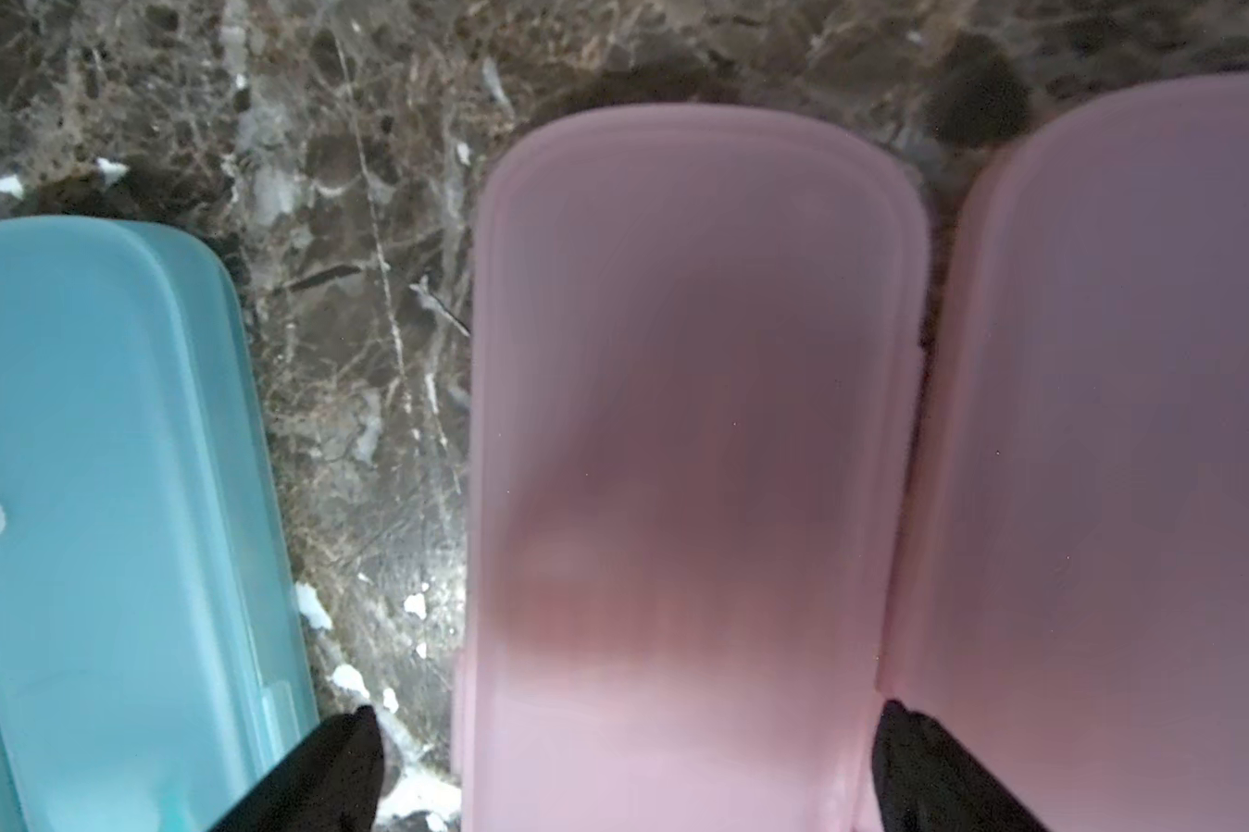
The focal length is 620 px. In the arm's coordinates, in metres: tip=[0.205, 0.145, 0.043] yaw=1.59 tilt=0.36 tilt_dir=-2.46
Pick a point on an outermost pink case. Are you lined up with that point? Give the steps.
Outermost pink case: pixel (1211, 502)
Where the gripper would land: (660, 605)
Offset right in the image ~ 0.093 m
Offset up in the image ~ 0.029 m
Image right, in the arm's axes = (cos(yaw), sin(yaw)) = (cos(1.59), sin(1.59)) = (-0.019, 1.000)
Image up, in the arm's axes = (-sin(yaw), cos(yaw)) = (-1.000, -0.019)
Move = offset right * image right + offset up * image up = 0.093 * (-0.019, 1.000) + 0.029 * (-1.000, -0.019) = (-0.031, 0.092) m
Target = tip + move = (0.205, 0.145) + (-0.031, 0.092) = (0.174, 0.237) m
Distance to move = sqrt((-0.031)**2 + 0.092**2) = 0.097 m
Lined up (within 0.02 m)? 0.097 >= 0.02, so no
